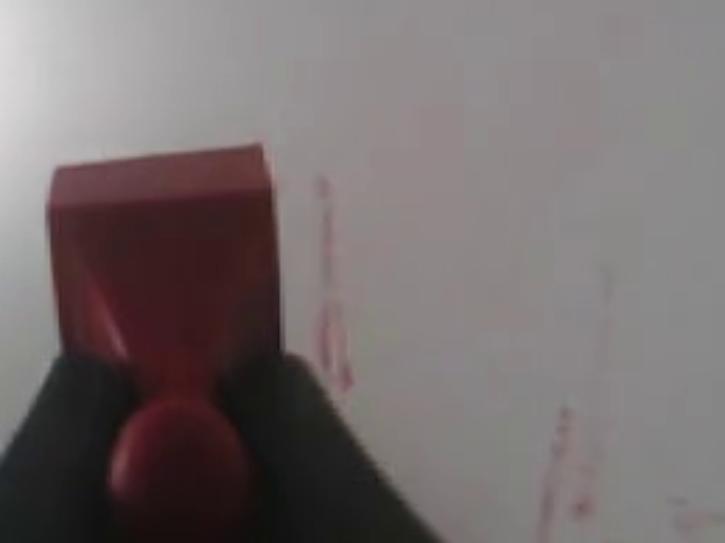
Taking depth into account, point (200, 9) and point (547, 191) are 7.8 cm apart.
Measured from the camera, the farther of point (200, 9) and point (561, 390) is point (200, 9).
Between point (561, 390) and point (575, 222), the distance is 2.5 cm.
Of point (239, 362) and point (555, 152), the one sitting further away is point (555, 152).
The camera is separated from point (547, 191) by 20.5 cm.
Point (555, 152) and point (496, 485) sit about 5.1 cm from each other.
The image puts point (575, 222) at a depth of 20.3 cm.
